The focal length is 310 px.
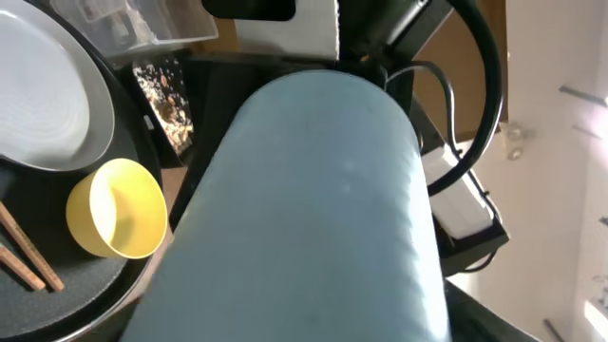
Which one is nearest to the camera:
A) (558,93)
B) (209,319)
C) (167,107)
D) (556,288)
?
(209,319)

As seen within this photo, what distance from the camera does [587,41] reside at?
2064 millimetres

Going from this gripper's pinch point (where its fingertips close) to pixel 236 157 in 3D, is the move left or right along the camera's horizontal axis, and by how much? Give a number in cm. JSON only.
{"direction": "left", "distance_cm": 1.8}

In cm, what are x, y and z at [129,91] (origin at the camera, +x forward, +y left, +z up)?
(46.4, 26.5, 12.2)

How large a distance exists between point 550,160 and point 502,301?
1.40m

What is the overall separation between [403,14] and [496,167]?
2715 mm

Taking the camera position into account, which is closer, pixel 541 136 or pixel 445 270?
pixel 445 270

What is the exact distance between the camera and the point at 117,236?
382 mm

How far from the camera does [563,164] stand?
2.37 meters

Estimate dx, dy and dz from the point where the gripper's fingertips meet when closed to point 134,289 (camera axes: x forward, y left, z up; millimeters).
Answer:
(296, 217, -116)

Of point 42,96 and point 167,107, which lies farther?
point 167,107

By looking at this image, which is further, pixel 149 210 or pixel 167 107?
pixel 167 107

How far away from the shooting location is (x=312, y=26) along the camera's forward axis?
132 mm

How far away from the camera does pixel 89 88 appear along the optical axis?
1.311ft

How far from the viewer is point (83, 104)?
38.8 cm

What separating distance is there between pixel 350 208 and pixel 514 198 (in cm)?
300.5

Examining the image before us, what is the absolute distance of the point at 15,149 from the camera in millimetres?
295

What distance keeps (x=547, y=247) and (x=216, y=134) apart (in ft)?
10.95

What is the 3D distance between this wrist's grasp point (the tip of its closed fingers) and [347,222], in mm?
41

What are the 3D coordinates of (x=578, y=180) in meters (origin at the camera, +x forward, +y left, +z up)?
(2.377, -2.131, -0.064)

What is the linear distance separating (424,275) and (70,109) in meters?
0.44

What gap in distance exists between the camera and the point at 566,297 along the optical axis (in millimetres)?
2748

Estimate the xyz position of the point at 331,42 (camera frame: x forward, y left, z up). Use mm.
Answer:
(137, -12, 58)

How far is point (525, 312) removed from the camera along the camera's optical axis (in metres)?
2.86

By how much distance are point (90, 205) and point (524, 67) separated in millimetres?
2706

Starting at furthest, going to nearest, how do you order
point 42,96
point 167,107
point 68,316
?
point 167,107
point 42,96
point 68,316

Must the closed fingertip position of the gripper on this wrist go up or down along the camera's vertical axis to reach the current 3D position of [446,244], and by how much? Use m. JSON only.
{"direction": "down", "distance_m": 0.060}
